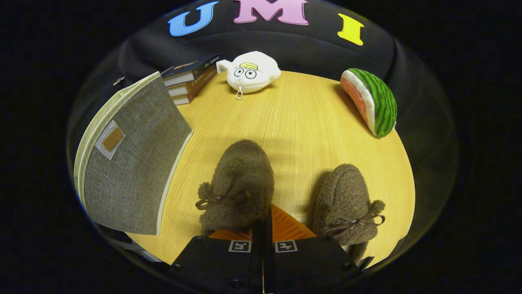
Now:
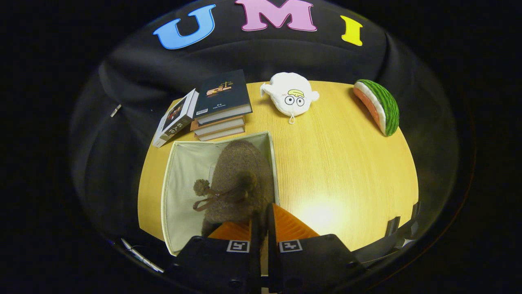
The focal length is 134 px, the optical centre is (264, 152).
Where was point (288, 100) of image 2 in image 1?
[238, 72]
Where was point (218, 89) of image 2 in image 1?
[184, 65]
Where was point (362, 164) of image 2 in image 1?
[321, 159]
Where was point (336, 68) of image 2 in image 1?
[329, 65]
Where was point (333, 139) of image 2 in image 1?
[284, 119]
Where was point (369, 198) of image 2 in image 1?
hidden
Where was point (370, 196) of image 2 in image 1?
hidden
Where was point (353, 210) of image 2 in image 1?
hidden
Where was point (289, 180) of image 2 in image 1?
[196, 156]
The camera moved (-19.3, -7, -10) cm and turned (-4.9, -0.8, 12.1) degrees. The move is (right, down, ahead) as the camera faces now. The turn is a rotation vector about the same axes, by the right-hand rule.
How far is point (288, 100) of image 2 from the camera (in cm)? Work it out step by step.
In image 1: (238, 72)
Lens distortion: too large to triangulate
Depth by eye: about 37.6 cm
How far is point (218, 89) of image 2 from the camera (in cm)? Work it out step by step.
In image 1: (184, 65)
Lens distortion: too large to triangulate
Depth by eye: about 37.9 cm
